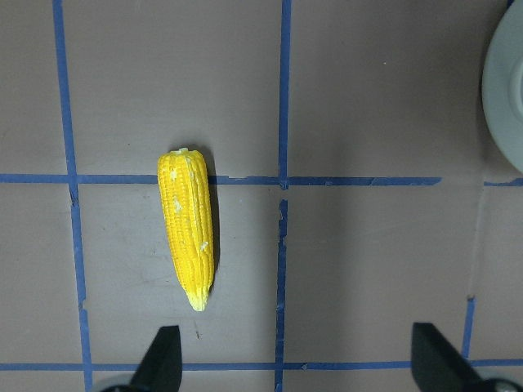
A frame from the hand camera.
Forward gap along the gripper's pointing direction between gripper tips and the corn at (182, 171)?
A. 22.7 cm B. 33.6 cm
A. 22.7 cm
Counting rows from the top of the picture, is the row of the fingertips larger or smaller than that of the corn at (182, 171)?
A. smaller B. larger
B. larger
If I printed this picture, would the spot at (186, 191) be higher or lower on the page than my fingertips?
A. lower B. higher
B. higher
